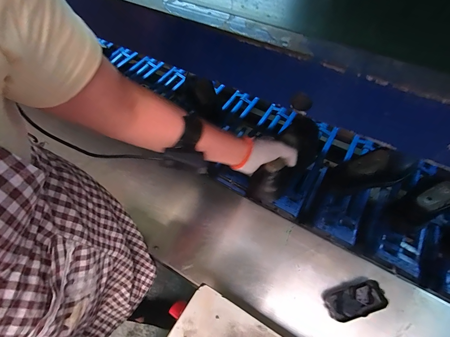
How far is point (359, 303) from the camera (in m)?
0.481
